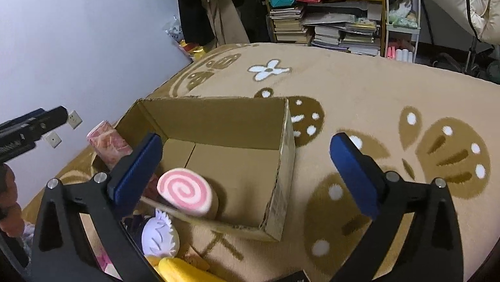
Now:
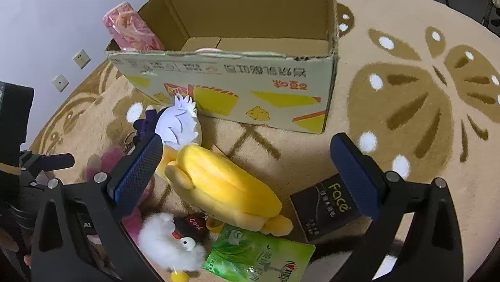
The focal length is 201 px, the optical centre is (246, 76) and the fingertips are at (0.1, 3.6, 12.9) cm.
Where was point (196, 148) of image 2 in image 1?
[171, 264]
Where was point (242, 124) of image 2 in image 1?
[213, 231]
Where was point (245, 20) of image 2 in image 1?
[214, 134]
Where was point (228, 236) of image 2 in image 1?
out of view
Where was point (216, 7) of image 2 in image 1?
[187, 121]
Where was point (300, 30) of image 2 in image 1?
[265, 144]
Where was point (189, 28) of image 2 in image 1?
[166, 132]
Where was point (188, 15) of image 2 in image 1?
[164, 123]
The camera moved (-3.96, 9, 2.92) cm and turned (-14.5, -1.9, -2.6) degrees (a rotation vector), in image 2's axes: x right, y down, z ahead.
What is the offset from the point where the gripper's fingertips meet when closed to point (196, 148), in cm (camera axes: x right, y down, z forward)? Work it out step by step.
Match in image 1: (171, 264)
Lens distortion: too large to triangulate
Depth ~ 12.7 cm
Right of the camera ~ -3.4 cm
Down from the camera ~ 4.9 cm
Offset = (right, down, depth) - fingertips = (-3.4, 4.9, 12.7) - (0.1, 3.6, 12.9) = (-3.5, 1.3, -0.2) cm
If I closed now, would that point be between the fingertips? maybe
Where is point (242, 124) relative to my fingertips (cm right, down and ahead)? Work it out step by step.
Match in image 1: (213, 231)
Lens distortion: too large to triangulate
Depth ~ 21.8 cm
Right of the camera = (x - centre x) * depth / focal length = (242 - 246) * 21.8 / 201 = -0.4 cm
Down from the camera = (y - centre y) * depth / focal length = (124 - 76) * 21.8 / 201 = 5.2 cm
Offset = (right, down, depth) - fingertips = (-0.4, 5.2, 21.8) - (0.1, 3.6, 12.9) = (-0.5, 1.6, 8.9) cm
If I closed now, would that point be between the fingertips? no
